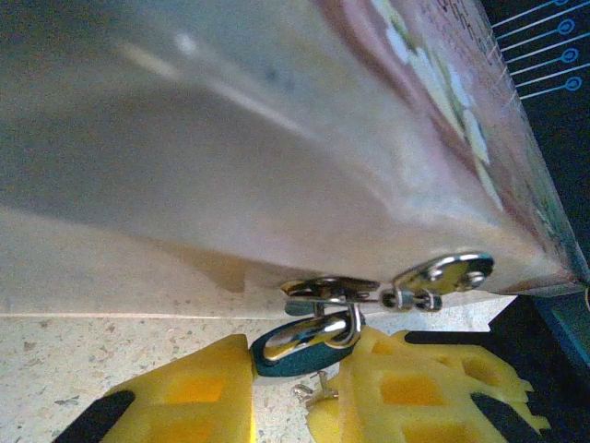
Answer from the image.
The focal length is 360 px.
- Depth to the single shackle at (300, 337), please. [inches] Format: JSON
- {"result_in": 2.8}
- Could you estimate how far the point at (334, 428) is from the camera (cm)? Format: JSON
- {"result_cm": 10.7}
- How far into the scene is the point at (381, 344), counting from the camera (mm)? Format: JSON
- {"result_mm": 82}
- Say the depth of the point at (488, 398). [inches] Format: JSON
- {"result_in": 2.4}
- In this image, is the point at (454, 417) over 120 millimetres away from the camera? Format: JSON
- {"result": false}
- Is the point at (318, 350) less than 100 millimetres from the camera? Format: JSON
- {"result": true}
